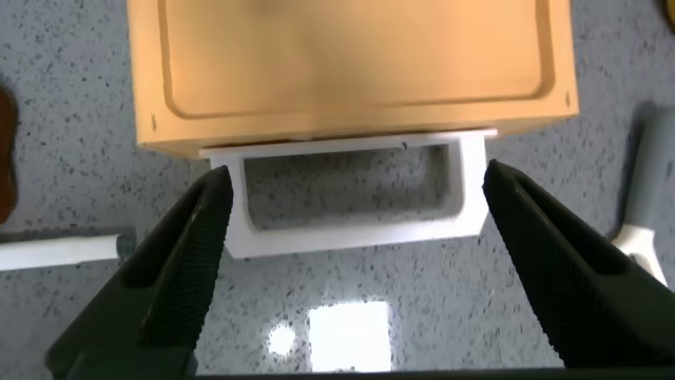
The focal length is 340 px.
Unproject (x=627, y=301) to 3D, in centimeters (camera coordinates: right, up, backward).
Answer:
(5.8, -2.2, -6.6)

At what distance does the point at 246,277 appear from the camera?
214 mm

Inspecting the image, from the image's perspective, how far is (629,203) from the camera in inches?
9.16

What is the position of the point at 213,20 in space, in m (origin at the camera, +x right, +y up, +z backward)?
(-0.050, 0.071, -0.144)

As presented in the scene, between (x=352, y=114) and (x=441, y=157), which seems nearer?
(x=352, y=114)

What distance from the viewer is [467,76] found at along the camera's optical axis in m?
0.152

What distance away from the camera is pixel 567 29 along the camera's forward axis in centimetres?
15.5

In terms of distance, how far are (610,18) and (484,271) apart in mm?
201

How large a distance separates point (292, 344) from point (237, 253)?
8.3 cm

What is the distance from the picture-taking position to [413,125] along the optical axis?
0.484 ft

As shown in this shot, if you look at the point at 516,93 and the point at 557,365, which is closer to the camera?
the point at 516,93

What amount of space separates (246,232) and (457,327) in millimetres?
155

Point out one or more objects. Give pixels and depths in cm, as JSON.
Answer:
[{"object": "drawer", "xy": [353, 63], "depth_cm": 14.7}, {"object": "handle", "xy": [353, 228], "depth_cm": 17.9}]

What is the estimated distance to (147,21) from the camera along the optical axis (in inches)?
5.41

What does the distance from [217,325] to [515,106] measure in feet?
0.673

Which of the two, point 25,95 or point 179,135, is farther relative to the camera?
point 25,95

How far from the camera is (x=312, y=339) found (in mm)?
218

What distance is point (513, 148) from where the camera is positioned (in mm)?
231
